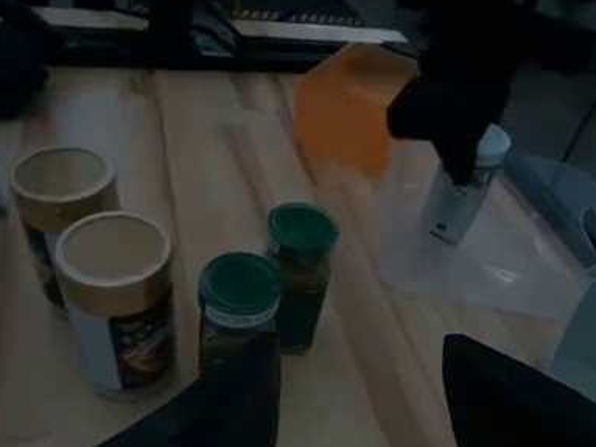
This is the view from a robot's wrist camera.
With the gripper fingers opening to 5.6cm, is the green lid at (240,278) narrow enough to fit between them?
yep

Which 3D move takes the green lid at (240,278) to the dark-green-lidded jar at (302,223), stated as camera left/right, up/down and forward/back distances?
right: 3.1cm, up: 3.2cm and forward: 4.2cm

